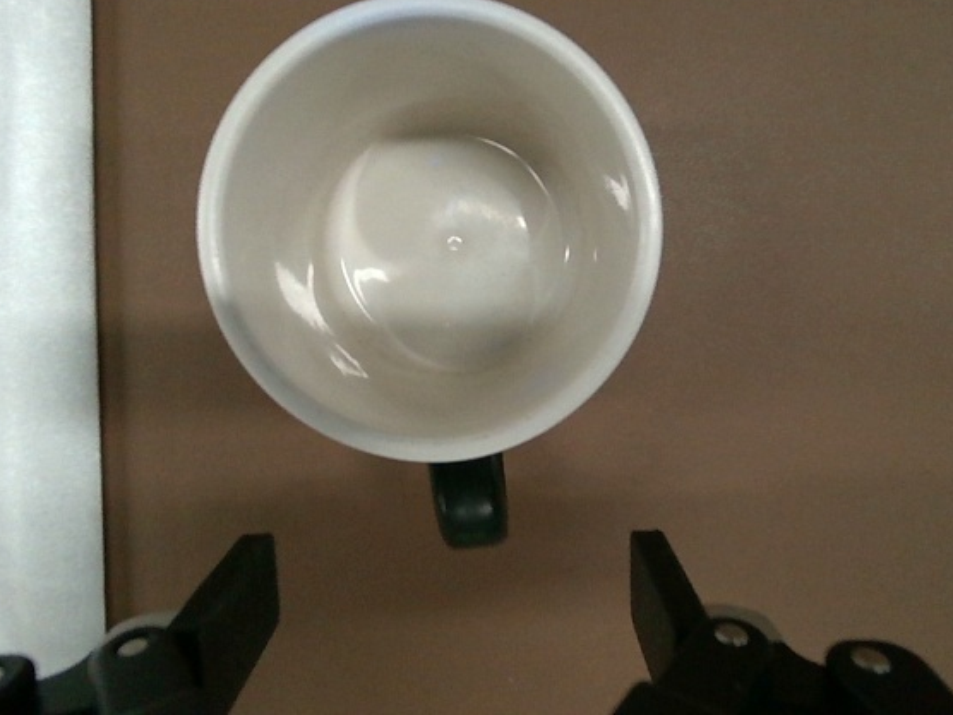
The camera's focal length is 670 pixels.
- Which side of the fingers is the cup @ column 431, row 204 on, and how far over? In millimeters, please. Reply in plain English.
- In the left-right direction, the cup @ column 431, row 204 is displaced from the claw by 10 millimeters left.
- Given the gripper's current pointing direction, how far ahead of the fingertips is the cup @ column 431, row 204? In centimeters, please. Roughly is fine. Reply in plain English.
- Looking down the gripper's axis, the fingertips are behind the cup @ column 431, row 204 by 7 centimeters.
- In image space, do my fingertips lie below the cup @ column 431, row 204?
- Yes.
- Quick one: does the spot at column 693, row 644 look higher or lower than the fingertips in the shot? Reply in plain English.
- In the shot, the spot at column 693, row 644 appears lower than the fingertips.
